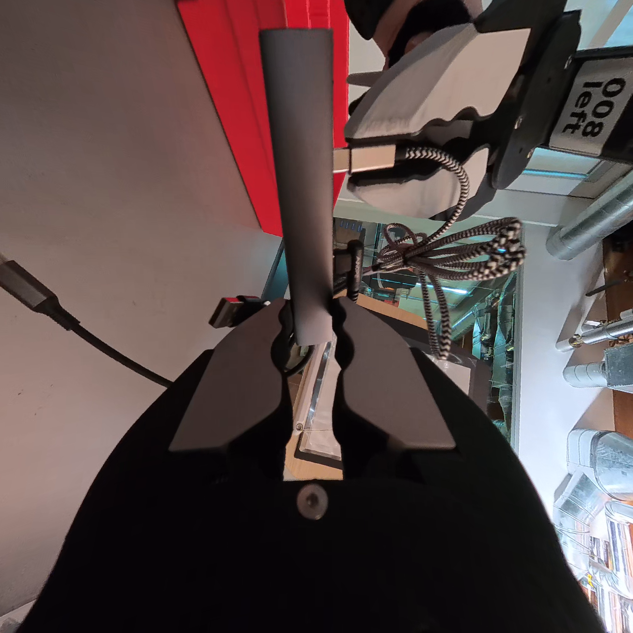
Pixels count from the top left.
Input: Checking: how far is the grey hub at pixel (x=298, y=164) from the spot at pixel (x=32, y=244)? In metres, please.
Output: 0.187 metres.
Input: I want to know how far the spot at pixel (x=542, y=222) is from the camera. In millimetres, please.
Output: 2889 millimetres.
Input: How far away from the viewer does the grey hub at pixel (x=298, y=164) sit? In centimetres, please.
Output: 9.5 centimetres.
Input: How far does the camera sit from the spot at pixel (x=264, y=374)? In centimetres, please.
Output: 8.4 centimetres.
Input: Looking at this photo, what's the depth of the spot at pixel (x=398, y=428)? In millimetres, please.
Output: 68 millimetres.
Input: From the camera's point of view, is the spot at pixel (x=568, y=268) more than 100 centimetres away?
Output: Yes.
